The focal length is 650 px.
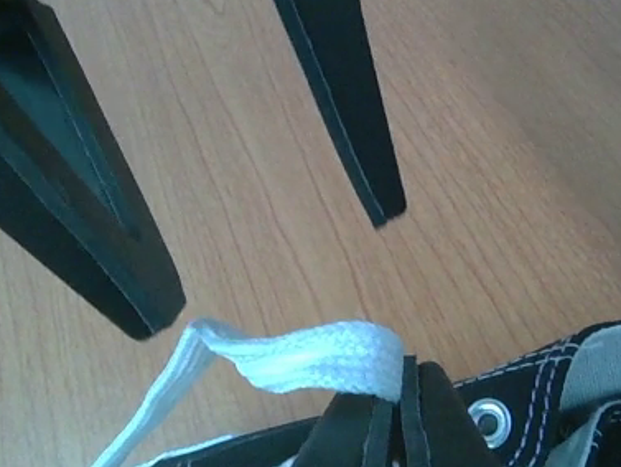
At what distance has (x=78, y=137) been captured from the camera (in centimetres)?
11.2

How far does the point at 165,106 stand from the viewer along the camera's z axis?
0.992 ft

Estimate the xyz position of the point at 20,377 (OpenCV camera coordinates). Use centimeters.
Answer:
(-10.8, 5.3, 26.3)

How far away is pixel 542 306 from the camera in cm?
20.1

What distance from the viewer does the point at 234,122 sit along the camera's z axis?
283 mm

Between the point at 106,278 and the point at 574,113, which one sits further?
the point at 574,113

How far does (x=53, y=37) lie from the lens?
12.0cm

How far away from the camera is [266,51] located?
0.971 ft

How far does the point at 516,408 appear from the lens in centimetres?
13.4

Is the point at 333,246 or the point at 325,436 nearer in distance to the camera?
the point at 325,436

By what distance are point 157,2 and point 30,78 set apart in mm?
248

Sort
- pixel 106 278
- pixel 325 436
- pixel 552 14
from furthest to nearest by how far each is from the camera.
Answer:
pixel 552 14, pixel 106 278, pixel 325 436

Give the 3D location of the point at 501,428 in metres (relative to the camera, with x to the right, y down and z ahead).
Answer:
(0.039, 0.040, 0.133)

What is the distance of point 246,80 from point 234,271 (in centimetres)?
9.3

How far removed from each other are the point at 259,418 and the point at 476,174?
0.367ft

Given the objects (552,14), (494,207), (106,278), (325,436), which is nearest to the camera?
(325,436)

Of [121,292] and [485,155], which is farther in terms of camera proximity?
[485,155]

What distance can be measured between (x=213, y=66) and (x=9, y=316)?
0.136m

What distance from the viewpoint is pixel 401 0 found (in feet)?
0.919

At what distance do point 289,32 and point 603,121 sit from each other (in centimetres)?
17.2

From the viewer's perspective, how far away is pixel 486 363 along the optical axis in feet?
0.656

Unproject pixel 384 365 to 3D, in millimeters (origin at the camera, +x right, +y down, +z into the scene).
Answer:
(10, 17, 83)

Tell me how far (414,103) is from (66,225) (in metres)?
0.185
